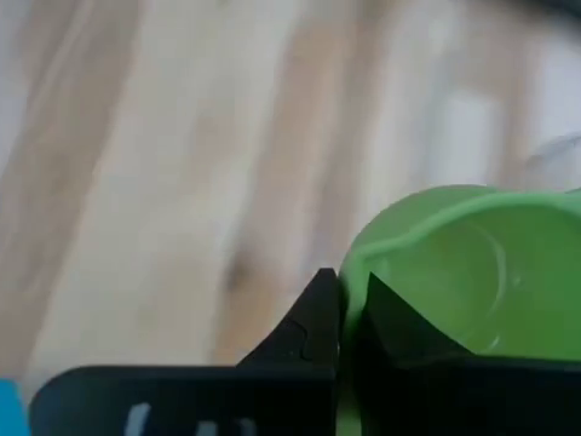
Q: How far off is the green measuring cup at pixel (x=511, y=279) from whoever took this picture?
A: Approximately 130 mm.
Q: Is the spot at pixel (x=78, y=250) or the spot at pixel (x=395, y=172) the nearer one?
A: The nearer one is the spot at pixel (x=78, y=250).
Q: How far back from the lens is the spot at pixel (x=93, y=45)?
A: It's roughly 238 mm from the lens.
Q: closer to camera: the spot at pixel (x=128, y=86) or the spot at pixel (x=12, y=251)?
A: The spot at pixel (x=12, y=251) is nearer the lens.
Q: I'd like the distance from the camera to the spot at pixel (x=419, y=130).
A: It's 283 mm away.
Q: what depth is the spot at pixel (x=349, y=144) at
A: Roughly 267 mm.
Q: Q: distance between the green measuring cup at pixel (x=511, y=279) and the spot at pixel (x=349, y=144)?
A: Approximately 157 mm.
